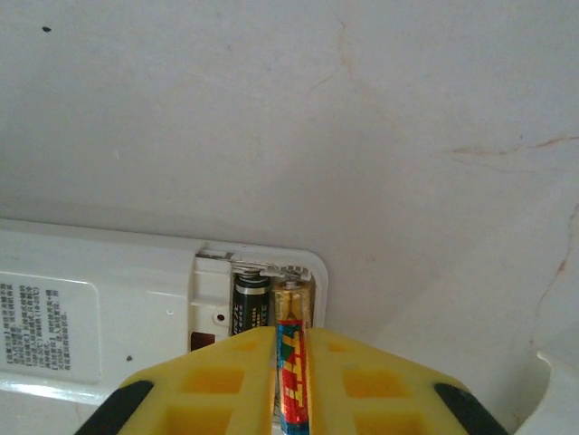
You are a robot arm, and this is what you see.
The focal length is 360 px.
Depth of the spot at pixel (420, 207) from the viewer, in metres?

approx. 0.099m

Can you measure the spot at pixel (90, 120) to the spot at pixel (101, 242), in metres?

approx. 0.038m

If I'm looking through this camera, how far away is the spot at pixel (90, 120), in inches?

approx. 4.2in

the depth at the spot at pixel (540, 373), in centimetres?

approx. 10.2cm

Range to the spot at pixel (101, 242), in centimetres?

approx. 10.0cm

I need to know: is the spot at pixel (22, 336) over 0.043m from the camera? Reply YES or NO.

YES

